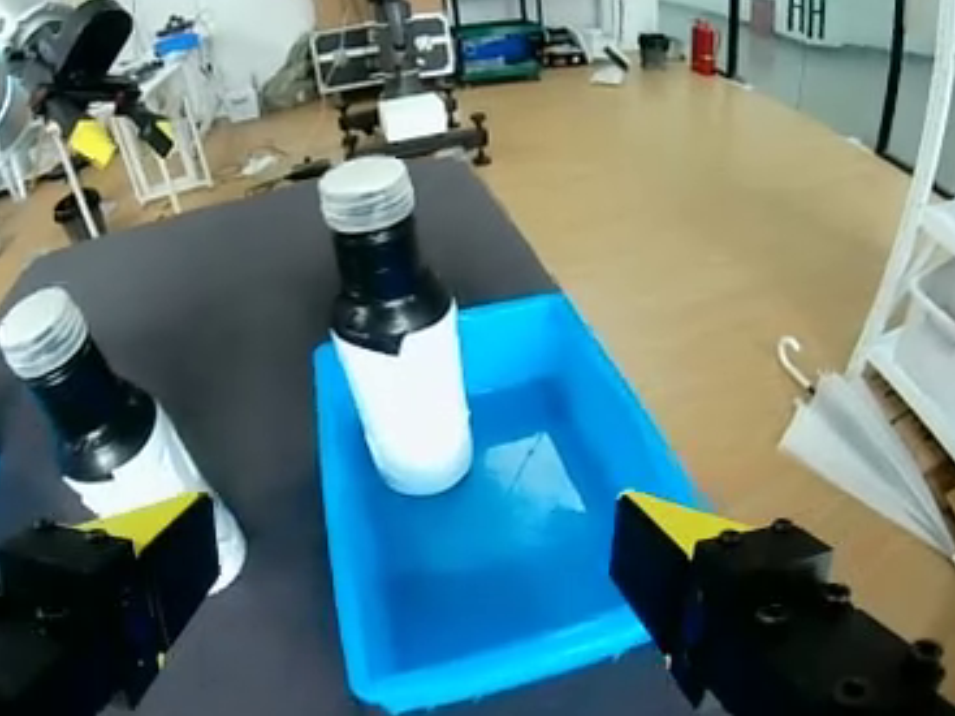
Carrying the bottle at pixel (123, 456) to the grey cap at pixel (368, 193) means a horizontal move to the right in the frame.
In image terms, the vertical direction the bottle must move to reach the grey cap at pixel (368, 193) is up.
